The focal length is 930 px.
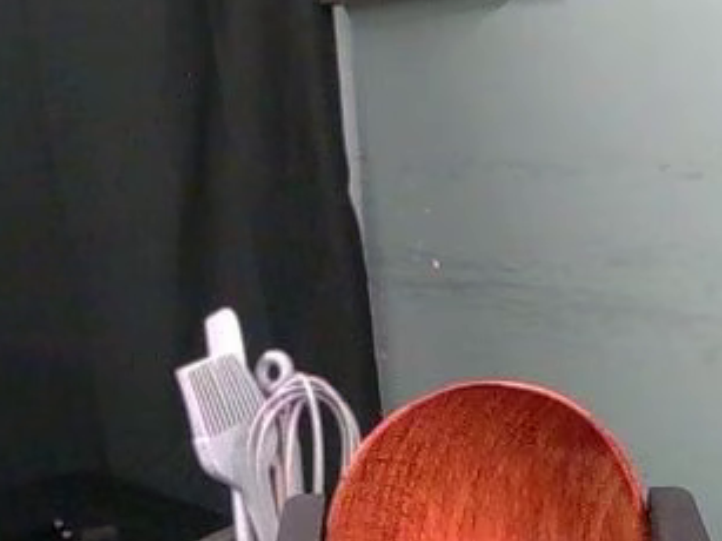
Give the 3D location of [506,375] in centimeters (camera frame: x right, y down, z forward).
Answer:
(15.5, 10.9, 98.3)

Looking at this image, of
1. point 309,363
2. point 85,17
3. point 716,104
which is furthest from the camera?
point 309,363

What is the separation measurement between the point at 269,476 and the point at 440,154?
630mm

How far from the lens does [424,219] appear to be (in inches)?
40.02

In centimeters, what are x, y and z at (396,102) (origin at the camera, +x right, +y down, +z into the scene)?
(4.0, -18.6, 101.2)

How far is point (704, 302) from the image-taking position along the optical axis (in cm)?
82.8

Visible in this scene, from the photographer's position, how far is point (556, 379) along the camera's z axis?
37.24 inches

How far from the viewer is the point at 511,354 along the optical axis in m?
0.97

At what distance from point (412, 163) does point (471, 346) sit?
0.21 metres

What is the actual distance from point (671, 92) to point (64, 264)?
0.61 meters

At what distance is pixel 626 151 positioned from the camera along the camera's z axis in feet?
2.78

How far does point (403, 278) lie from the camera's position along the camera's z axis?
105.1cm

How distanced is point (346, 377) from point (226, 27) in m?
0.41

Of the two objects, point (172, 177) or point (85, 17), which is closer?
point (85, 17)

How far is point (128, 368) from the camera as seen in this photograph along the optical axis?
99.6 cm

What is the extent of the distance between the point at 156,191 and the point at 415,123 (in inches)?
11.15

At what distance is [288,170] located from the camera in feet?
3.37

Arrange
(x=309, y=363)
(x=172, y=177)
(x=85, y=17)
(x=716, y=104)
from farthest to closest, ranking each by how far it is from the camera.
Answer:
(x=309, y=363), (x=172, y=177), (x=85, y=17), (x=716, y=104)

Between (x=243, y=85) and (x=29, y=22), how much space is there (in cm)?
22.5

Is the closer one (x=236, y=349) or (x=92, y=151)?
(x=236, y=349)

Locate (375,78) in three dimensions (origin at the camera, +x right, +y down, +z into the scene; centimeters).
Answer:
(1.6, -21.5, 102.3)

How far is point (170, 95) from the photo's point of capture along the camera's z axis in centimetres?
96.7

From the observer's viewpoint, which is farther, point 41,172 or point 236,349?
point 41,172
